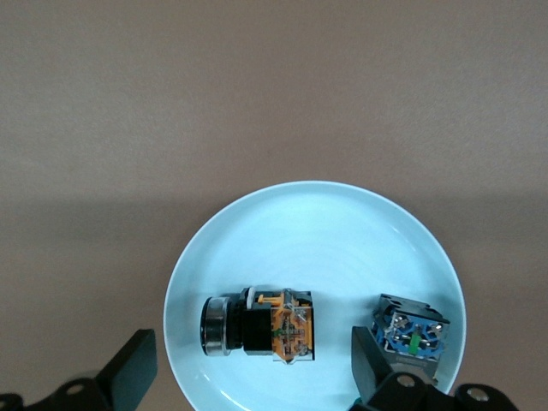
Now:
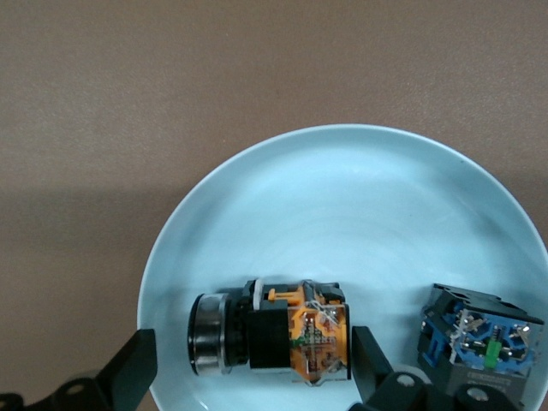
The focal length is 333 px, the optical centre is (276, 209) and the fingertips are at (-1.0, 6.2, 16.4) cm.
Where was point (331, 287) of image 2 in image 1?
[305, 294]
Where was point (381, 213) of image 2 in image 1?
[342, 241]
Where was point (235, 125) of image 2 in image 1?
[237, 174]
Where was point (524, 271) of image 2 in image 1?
[443, 285]
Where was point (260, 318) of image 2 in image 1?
[251, 315]
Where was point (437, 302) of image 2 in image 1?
[381, 307]
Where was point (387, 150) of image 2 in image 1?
[347, 198]
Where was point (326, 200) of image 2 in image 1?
[303, 231]
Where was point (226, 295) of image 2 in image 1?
[228, 298]
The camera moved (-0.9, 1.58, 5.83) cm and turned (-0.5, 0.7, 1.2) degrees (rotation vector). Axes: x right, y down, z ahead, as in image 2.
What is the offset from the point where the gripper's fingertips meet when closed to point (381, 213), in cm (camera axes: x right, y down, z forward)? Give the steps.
Same point in image 1: (342, 241)
Lens distortion: small
Corrected for the turn = (342, 241) rotated by (0.5, -0.7, -1.2) degrees = (338, 237)
Parallax in x = 338 - 381 = -43 px
Pixels from centre = 338 - 276 = 62 px
Depth = (focal length · move right - pixels from centre · move ahead) / parallax = (333 · (-0.9) - 62 · 5.83) / (-43) = (-299.7 - 361.46) / (-43) = -661.16 / (-43) = 15.4 cm
Right of the camera = (x - centre x) · depth / focal length = (381 - 276) · 15.4 / 333 = 4.9 cm
Down from the camera = (y - centre y) · depth / focal length = (213 - 209) · 15.4 / 333 = 0.2 cm
Offset = (right, down, depth) - fingertips = (4.9, 0.2, 15.4) - (-1.0, 6.2, 16.4) = (5.9, -6.0, -1.0) cm
If I closed now, would that point be between the fingertips? no
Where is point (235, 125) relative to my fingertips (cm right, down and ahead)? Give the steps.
Same point in image 1: (237, 174)
Lens distortion: small
Corrected for the turn = (237, 174) rotated by (0.5, -0.7, -1.2) degrees = (232, 172)
Parallax in y = 172 - 125 = 47 px
Pixels from centre = 172 - 209 = -37 px
Depth = (focal length · move down - pixels from centre · move ahead) / parallax = (333 · 1.58 - (-37) · 5.83) / 47 = (526.14 - (-215.71)) / 47 = 741.85 / 47 = 15.8 cm
Right of the camera = (x - centre x) · depth / focal length = (235 - 276) · 15.8 / 333 = -1.9 cm
Down from the camera = (y - centre y) · depth / focal length = (125 - 209) · 15.8 / 333 = -4.0 cm
Offset = (right, down, depth) - fingertips = (-1.9, -4.0, 15.8) - (-1.0, 6.2, 16.4) = (-0.9, -10.2, -0.6) cm
If I closed now, would that point be between the fingertips? no
